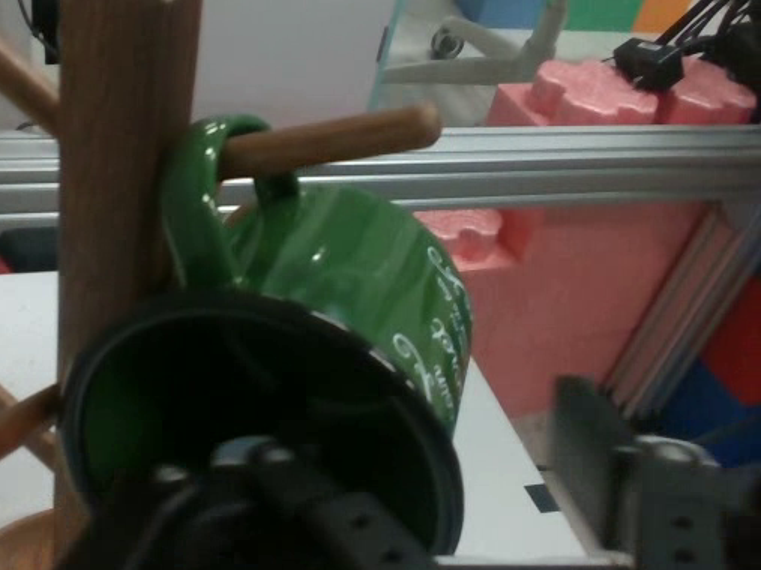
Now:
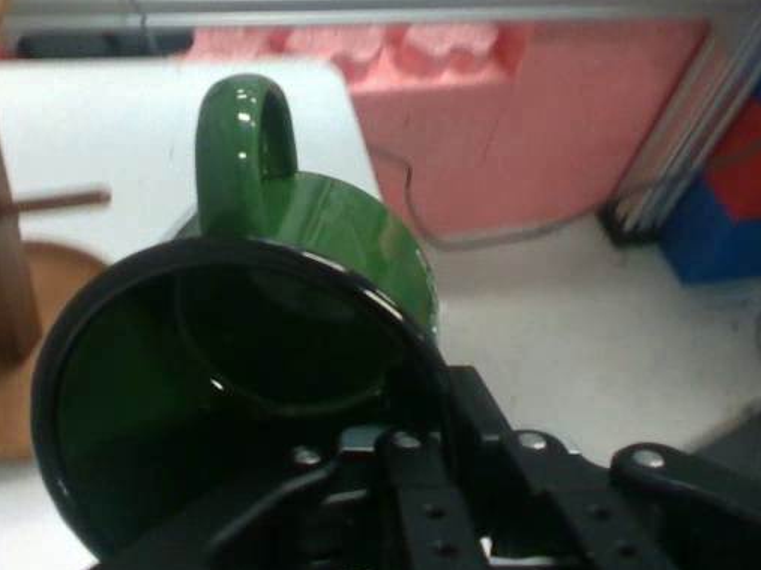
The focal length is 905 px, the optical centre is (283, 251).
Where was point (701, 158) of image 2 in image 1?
[702, 342]
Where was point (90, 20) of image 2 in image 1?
hidden
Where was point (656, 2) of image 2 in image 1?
[673, 186]
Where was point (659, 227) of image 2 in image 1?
[659, 415]
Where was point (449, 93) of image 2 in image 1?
hidden
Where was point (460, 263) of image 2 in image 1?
hidden
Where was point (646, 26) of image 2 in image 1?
[649, 210]
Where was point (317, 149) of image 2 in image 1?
hidden
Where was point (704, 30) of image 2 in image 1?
[701, 214]
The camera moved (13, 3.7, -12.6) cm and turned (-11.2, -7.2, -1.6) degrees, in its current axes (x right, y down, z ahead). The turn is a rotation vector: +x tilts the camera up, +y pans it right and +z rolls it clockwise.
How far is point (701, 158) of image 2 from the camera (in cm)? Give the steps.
In image 1: (702, 342)
Lens distortion: small
With the camera's turn undone = (702, 342) rotated by (11.2, 7.2, 1.6) degrees = (848, 179)
Disparity in x = 848 - 701 = 147 px
Pixels from centre = 848 - 283 = 565 px
Depth = (focal length * move right - pixels from centre * move ahead) / disparity = (905 * 13 - 565 * (-12.6)) / 147 = (11765 - (-7119)) / 147 = 18884 / 147 = 128.5 cm
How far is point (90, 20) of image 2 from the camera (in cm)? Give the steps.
In image 1: hidden, so can't triangulate
Estimated depth ~ 93.7 cm
